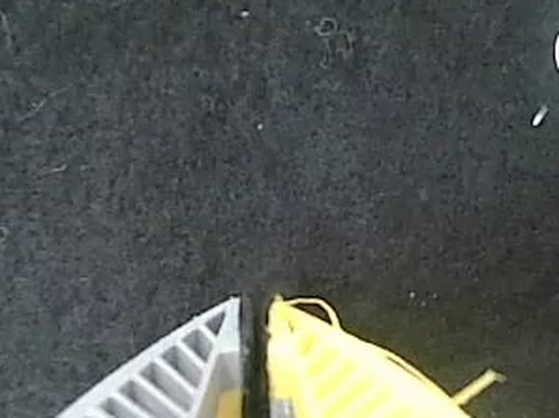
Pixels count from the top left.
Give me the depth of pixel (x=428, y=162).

about 154 millimeters

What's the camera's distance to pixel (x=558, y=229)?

about 151 millimeters

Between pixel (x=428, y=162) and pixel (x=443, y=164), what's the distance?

about 3 millimeters

